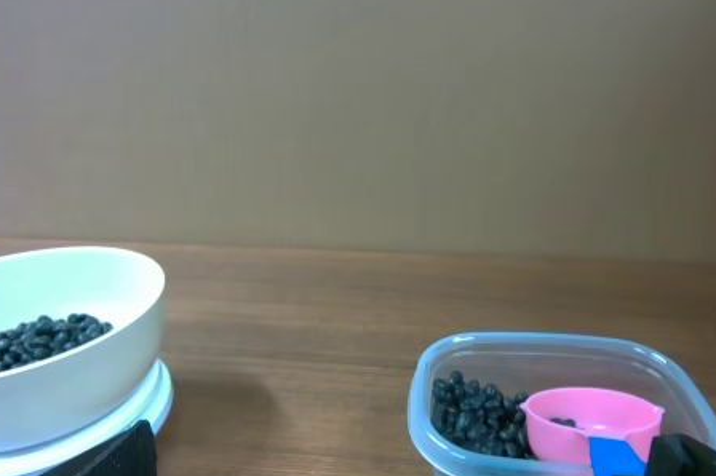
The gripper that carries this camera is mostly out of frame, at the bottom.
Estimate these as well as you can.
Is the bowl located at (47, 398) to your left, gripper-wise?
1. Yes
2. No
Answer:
1
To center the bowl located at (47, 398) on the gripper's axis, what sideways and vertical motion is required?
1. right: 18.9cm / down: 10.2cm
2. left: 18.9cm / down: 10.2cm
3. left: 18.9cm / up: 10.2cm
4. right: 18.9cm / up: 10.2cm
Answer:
2
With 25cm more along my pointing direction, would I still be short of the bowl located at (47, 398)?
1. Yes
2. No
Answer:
2
